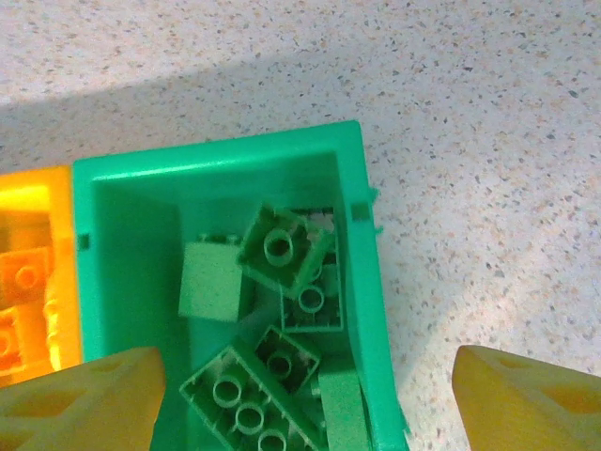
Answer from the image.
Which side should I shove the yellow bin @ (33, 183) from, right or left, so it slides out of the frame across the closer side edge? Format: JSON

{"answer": "right"}

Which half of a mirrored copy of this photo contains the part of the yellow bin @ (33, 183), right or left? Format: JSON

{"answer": "right"}

